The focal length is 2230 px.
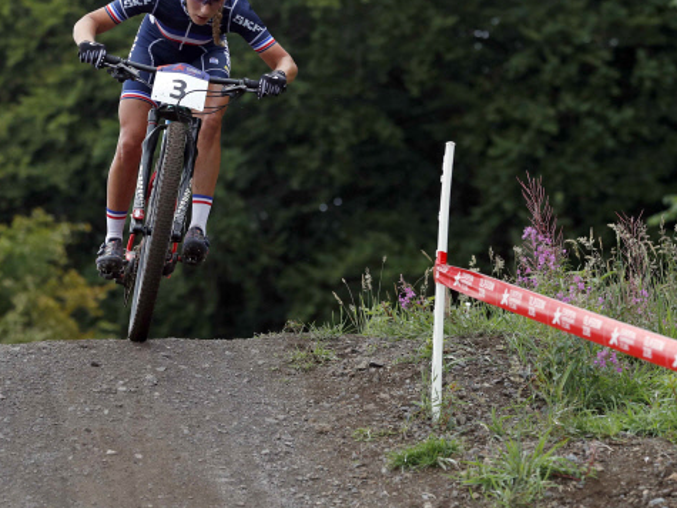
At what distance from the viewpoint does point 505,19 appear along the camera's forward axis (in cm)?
3765

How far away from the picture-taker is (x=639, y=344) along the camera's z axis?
302 inches

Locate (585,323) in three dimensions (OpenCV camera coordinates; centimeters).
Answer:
(92, 26, 828)

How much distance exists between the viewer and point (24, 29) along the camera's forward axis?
130ft

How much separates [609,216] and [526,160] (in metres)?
1.72

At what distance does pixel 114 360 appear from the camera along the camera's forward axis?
12431 millimetres

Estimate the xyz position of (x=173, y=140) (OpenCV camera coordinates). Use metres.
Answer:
(-0.88, -0.60, 11.81)

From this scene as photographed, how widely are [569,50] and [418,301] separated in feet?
78.8

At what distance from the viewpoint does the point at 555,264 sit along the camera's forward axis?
11.4 metres

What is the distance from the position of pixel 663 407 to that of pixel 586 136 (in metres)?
26.8

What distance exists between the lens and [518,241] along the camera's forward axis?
3473cm

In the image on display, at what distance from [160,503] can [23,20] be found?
31168 mm

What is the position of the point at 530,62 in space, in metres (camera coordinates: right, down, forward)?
(3.20, -3.19, 37.18)

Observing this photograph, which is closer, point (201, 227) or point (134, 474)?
point (134, 474)

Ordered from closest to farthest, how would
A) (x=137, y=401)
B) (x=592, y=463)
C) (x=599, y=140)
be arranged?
(x=592, y=463)
(x=137, y=401)
(x=599, y=140)

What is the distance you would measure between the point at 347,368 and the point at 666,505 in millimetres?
4004

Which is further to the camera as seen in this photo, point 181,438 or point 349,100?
point 349,100

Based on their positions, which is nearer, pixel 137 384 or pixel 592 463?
pixel 592 463

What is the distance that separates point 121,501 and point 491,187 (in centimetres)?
2834

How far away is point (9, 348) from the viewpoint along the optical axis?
12975 mm

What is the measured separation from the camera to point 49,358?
1250 cm

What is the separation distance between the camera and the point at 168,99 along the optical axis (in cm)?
1189

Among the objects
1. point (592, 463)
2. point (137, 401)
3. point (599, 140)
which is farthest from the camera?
point (599, 140)
